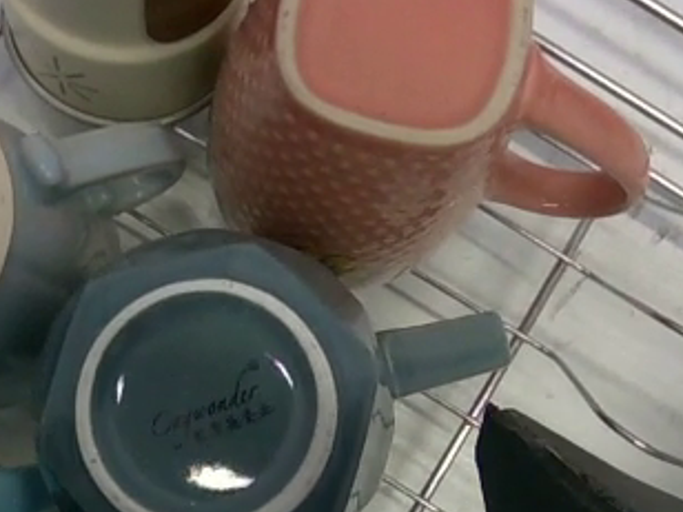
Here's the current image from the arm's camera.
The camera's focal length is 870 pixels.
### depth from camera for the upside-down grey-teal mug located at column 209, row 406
Its depth is about 15.2 cm.

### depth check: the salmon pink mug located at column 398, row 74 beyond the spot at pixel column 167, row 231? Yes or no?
no

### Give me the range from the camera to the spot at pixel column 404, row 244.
I'd say 21.8 cm.

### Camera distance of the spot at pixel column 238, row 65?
Around 20.0 cm.

